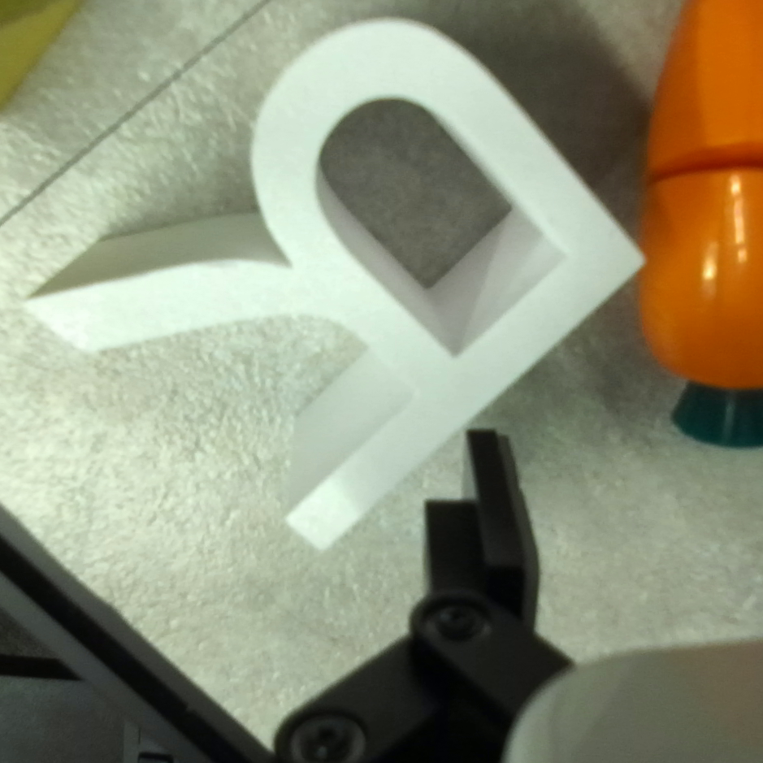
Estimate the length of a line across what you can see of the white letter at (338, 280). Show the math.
Actual size ≈ 4.4 cm
Endpoints: (253, 185), (468, 424)
Size in the image = √((468 − 253)² + (424 − 185)²) = 321 px
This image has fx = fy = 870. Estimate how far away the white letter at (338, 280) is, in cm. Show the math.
Distance = focal length × actual size ÷ size in the image = 870 × 4.4 ÷ 321 = 11.9 cm
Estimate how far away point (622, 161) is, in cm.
15.2
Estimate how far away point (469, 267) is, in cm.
14.8
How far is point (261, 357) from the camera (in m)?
0.162
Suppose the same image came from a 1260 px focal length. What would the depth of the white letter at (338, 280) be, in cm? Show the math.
Distance = focal length × actual size ÷ size in the image = 1260 × 4.4 ÷ 321 = 17.3 cm
